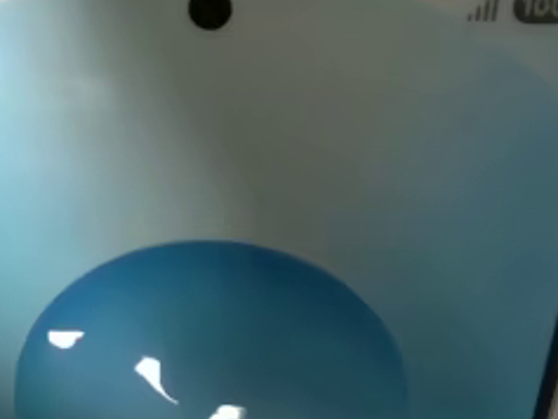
What's the range from the camera to pixel x=552, y=203?
Options: 1.6 cm | 3.4 cm | 7.2 cm | 15.4 cm
Answer: 7.2 cm
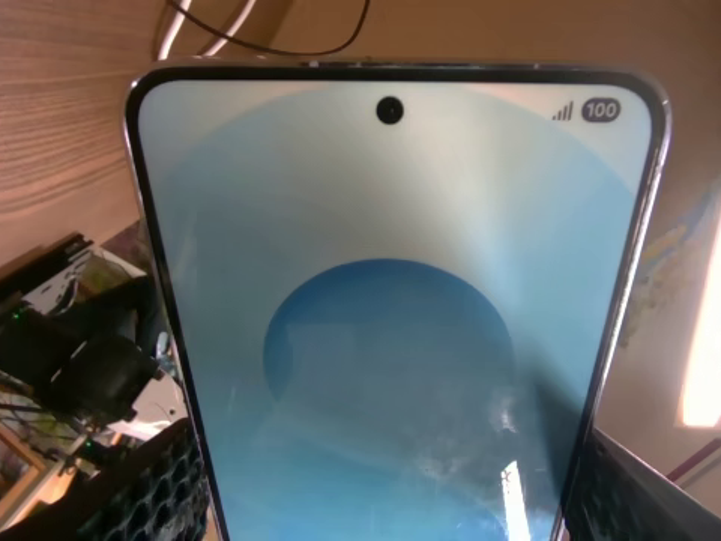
What's the range from the camera to pixel x=672, y=355?
Options: 273.4 cm | 151.8 cm
Answer: 273.4 cm
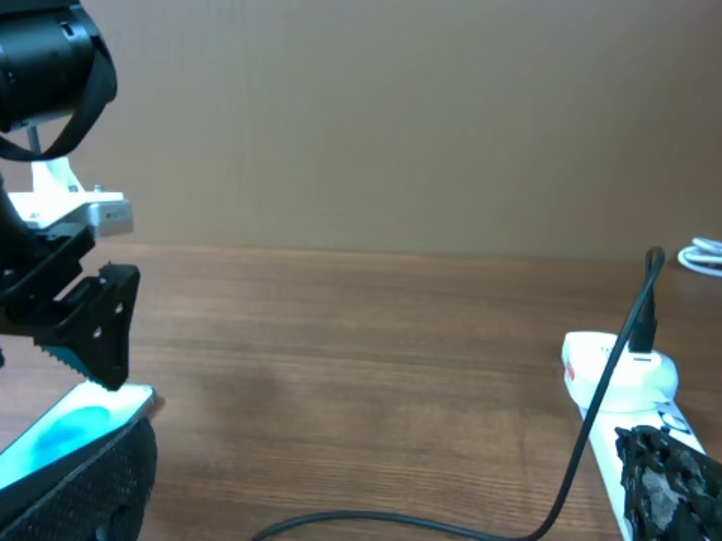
What's the range from the camera to pixel x=569, y=418?
Options: 35.9 cm | 18.0 cm
Answer: 35.9 cm
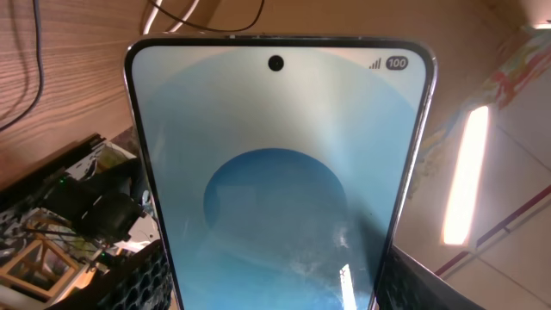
What's the range from the camera to pixel x=163, y=137?
Options: 7.0 cm | 3.5 cm
Answer: 7.0 cm
